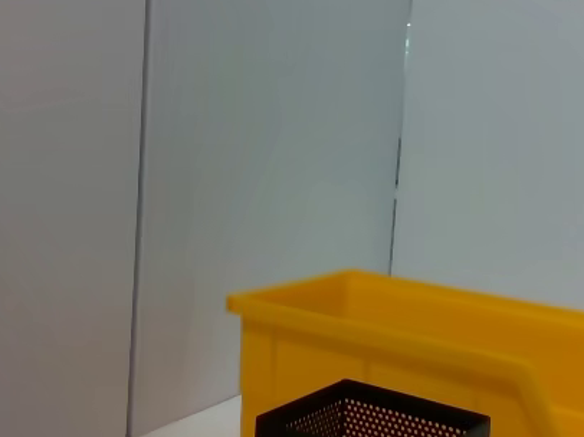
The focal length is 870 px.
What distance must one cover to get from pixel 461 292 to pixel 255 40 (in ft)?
0.84

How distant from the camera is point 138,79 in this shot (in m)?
0.58

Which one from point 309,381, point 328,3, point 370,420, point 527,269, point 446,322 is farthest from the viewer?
point 527,269

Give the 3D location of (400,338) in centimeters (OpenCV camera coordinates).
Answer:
(5.6, 6.2, 45.2)

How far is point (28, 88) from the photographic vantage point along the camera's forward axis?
502 mm

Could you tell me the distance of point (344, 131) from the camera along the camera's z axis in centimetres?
83.0

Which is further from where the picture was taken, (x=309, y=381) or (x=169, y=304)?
(x=169, y=304)

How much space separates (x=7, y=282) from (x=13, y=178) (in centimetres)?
6.0

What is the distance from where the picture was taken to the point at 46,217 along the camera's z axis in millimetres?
525

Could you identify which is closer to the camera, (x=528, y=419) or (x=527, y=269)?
(x=528, y=419)

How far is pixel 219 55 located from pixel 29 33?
180 millimetres

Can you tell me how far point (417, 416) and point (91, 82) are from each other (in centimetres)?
29.2

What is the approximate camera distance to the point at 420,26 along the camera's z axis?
92.1 centimetres

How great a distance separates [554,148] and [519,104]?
0.184ft

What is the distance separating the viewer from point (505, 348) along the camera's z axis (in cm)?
56.2

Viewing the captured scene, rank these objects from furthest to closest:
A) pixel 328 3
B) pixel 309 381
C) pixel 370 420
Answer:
pixel 328 3 → pixel 309 381 → pixel 370 420

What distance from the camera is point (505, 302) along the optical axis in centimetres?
56.8

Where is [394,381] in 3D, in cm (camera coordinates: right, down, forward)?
(5.3, 8.5, 46.1)

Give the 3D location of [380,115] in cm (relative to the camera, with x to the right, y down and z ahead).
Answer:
(9.0, -10.5, 88.9)

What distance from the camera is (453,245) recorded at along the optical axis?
0.92m

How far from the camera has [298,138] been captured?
75.9cm

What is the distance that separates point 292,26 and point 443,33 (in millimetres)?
240

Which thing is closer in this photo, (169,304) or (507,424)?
(507,424)
